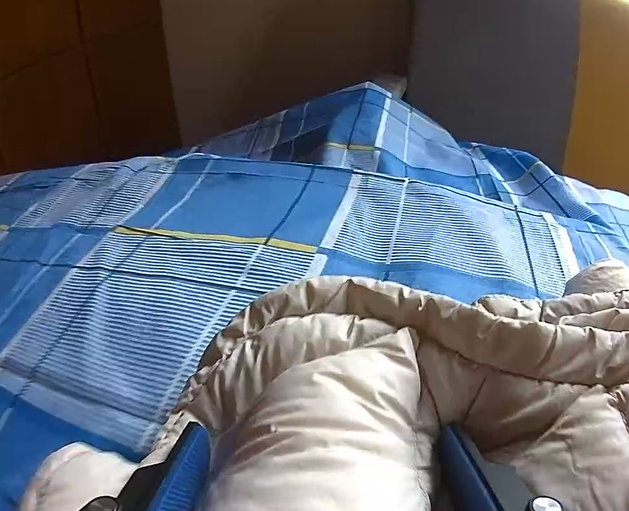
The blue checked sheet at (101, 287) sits 23.4 cm from the camera.
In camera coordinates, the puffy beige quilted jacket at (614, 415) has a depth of 8.3 cm.
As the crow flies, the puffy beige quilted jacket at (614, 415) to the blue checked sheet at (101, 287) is 27.3 cm.
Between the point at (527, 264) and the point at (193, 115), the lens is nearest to the point at (527, 264).
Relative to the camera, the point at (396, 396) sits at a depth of 9.8 cm.
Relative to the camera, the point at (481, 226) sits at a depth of 26.7 cm.
